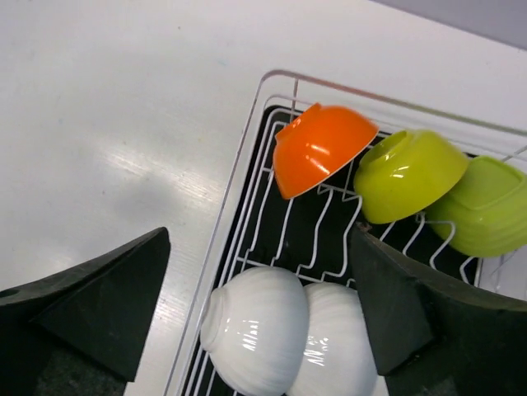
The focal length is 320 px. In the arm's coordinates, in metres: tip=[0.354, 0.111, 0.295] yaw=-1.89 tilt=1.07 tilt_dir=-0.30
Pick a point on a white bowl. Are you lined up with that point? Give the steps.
White bowl: at (257, 315)
Going straight down, the gripper lands at: (274, 249)
Error right in the picture ≈ -0.011 m
Error up in the picture ≈ -0.056 m
Picture right, in the arm's axes = (cos(yaw), sin(yaw)) = (cos(-1.89), sin(-1.89)) = (-0.314, -0.949)
Picture up, in the arm's axes = (-sin(yaw), cos(yaw)) = (0.949, -0.314)
Move = error right * picture right + error up * picture up = -0.011 * (-0.314, -0.949) + (-0.056) * (0.949, -0.314) = (-0.050, 0.028) m
Target = tip + move = (0.354, 0.111) + (-0.050, 0.028) = (0.304, 0.139) m
Length of the move = sqrt((-0.050)^2 + 0.028^2) = 0.057 m
Lined up (within 0.02 m)? 0.057 >= 0.02, so no
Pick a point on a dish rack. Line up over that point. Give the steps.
Dish rack: at (299, 234)
Going straight down, the gripper lands at: (274, 249)
Error right in the picture ≈ 0.029 m
Error up in the picture ≈ 0.017 m
Picture right, in the arm's axes = (cos(yaw), sin(yaw)) = (cos(-1.89), sin(-1.89)) = (-0.314, -0.949)
Picture up, in the arm's axes = (-sin(yaw), cos(yaw)) = (0.949, -0.314)
Move = error right * picture right + error up * picture up = 0.029 * (-0.314, -0.949) + 0.017 * (0.949, -0.314) = (0.007, -0.033) m
Target = tip + move = (0.354, 0.111) + (0.007, -0.033) = (0.361, 0.078) m
Length of the move = sqrt(0.007^2 + (-0.033)^2) = 0.034 m
Lined up already (within 0.02 m)? 0.034 >= 0.02, so no
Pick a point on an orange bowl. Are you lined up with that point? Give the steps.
Orange bowl: at (326, 136)
Going straight down, the gripper lands at: (274, 249)
Error right in the picture ≈ 0.049 m
Error up in the picture ≈ 0.096 m
Picture right, in the arm's axes = (cos(yaw), sin(yaw)) = (cos(-1.89), sin(-1.89)) = (-0.314, -0.949)
Picture up, in the arm's axes = (-sin(yaw), cos(yaw)) = (0.949, -0.314)
Move = error right * picture right + error up * picture up = 0.049 * (-0.314, -0.949) + 0.096 * (0.949, -0.314) = (0.076, -0.077) m
Target = tip + move = (0.354, 0.111) + (0.076, -0.077) = (0.430, 0.034) m
Length of the move = sqrt(0.076^2 + (-0.077)^2) = 0.108 m
Lined up (within 0.02 m)? 0.108 >= 0.02, so no
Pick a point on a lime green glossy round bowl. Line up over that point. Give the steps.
Lime green glossy round bowl: at (412, 167)
Going straight down, the gripper lands at: (274, 249)
Error right in the picture ≈ 0.126 m
Error up in the picture ≈ 0.070 m
Picture right, in the arm's axes = (cos(yaw), sin(yaw)) = (cos(-1.89), sin(-1.89)) = (-0.314, -0.949)
Picture up, in the arm's axes = (-sin(yaw), cos(yaw)) = (0.949, -0.314)
Move = error right * picture right + error up * picture up = 0.126 * (-0.314, -0.949) + 0.070 * (0.949, -0.314) = (0.027, -0.142) m
Target = tip + move = (0.354, 0.111) + (0.027, -0.142) = (0.381, -0.031) m
Length of the move = sqrt(0.027^2 + (-0.142)^2) = 0.145 m
Lined up already (within 0.02 m)? 0.145 >= 0.02, so no
